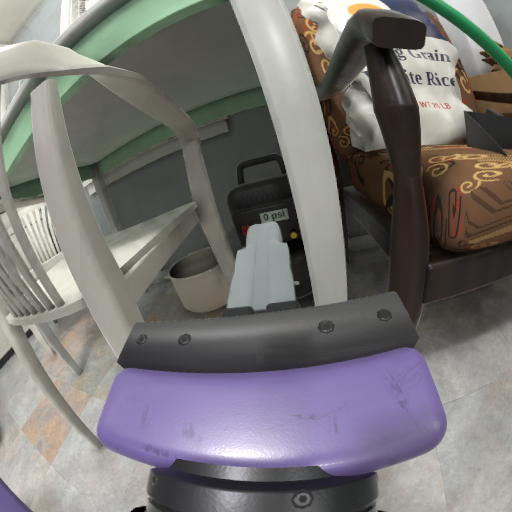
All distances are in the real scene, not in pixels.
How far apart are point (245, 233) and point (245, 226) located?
1.9 centimetres

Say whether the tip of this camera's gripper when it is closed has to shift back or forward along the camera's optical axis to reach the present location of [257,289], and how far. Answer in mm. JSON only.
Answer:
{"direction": "back", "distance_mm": 60}

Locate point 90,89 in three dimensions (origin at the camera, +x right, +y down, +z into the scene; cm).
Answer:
(-32.9, -33.1, 27.0)

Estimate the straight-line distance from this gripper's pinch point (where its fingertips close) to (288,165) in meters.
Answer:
0.083

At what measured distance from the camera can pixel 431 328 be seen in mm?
445

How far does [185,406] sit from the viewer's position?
1.78 inches

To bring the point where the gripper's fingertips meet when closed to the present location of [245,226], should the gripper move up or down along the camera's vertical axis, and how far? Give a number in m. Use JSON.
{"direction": "up", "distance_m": 0.066}

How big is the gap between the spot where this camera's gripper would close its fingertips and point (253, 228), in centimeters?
1.7

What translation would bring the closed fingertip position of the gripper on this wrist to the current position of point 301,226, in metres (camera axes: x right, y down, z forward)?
(0.037, -0.019, 0.062)

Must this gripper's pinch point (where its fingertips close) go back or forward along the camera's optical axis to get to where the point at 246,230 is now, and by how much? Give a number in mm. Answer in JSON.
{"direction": "forward", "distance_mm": 425}

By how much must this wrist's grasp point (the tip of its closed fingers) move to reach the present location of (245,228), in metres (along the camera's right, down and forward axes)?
(-0.035, -0.061, 0.427)

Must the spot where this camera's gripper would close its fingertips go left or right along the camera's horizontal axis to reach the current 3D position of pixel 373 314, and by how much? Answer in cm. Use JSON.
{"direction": "right", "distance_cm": 2.7}

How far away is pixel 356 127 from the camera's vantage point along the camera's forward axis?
415mm

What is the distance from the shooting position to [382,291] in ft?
2.125

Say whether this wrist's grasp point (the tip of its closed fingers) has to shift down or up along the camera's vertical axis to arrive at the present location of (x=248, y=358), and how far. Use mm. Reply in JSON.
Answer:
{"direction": "down", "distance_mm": 38}

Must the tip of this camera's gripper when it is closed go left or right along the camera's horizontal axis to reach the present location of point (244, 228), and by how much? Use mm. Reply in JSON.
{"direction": "left", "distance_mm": 37}

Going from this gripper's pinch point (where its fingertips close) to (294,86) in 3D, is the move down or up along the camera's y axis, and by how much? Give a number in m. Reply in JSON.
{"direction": "up", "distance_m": 0.137}

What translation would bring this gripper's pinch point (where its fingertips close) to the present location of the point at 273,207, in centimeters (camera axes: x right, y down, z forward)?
(3.7, -11.1, 40.0)
